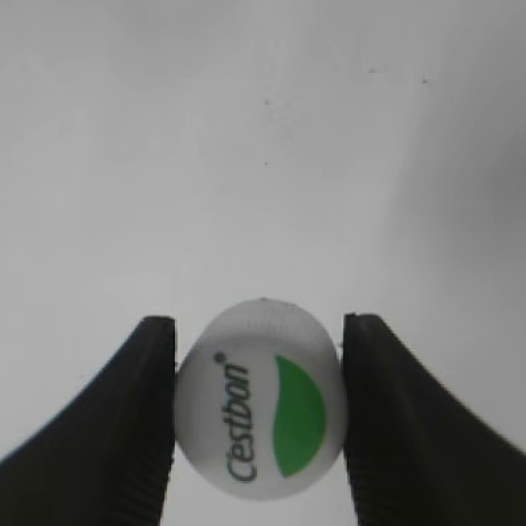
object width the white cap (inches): 1.1
